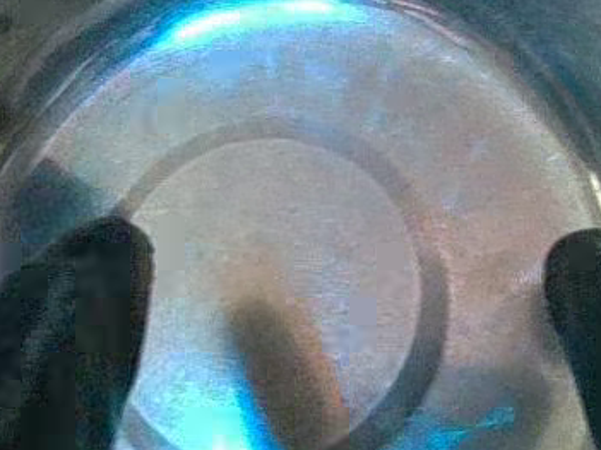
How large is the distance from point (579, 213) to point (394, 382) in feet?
0.15

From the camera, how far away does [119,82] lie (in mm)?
152

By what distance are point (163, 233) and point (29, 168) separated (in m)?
0.04

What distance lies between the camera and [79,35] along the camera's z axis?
147mm

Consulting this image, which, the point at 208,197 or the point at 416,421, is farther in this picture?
the point at 208,197

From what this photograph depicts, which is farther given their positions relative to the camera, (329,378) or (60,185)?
(60,185)

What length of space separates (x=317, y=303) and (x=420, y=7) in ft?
0.20

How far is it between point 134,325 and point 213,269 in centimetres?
4.6

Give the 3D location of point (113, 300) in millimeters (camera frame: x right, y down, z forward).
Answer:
(-23, 9, 84)

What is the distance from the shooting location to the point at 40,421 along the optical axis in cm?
6.4

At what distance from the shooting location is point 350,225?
134 millimetres

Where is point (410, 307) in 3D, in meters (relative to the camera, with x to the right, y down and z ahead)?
(0.020, 0.015, 0.128)

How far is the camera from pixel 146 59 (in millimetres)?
151

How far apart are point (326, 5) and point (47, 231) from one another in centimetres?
7.7

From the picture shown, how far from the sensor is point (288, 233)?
0.446 ft

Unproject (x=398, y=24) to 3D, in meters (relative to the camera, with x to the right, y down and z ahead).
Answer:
(0.019, -0.040, 0.137)

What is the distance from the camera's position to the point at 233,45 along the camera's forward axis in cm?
14.7

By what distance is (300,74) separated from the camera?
0.466ft

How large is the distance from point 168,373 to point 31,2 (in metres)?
0.08

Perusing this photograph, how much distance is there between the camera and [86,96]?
152 mm

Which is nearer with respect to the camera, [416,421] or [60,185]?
[416,421]
